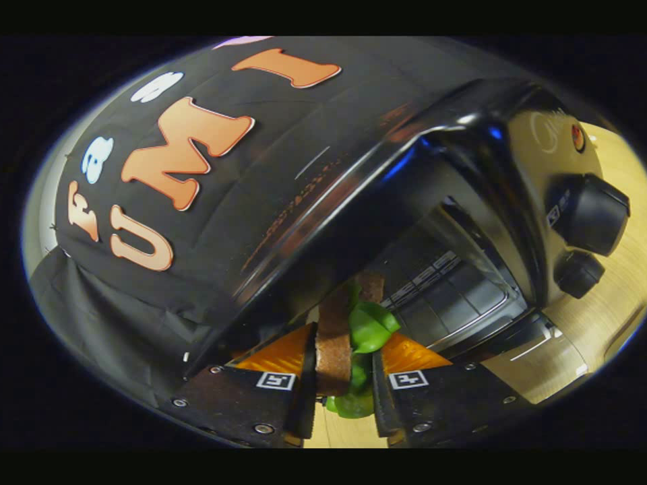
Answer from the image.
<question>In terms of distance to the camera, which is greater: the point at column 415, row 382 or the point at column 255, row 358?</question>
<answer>The point at column 255, row 358</answer>
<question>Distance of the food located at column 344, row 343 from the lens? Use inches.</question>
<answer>3.9 in</answer>
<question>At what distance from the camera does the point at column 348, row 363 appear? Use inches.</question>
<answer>3.6 in</answer>
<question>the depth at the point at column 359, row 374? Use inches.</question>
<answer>3.6 in</answer>
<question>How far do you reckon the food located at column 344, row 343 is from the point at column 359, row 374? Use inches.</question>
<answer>0.8 in</answer>
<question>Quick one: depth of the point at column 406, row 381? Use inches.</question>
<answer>2.4 in</answer>
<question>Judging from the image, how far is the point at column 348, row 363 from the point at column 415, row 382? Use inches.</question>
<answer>1.5 in</answer>
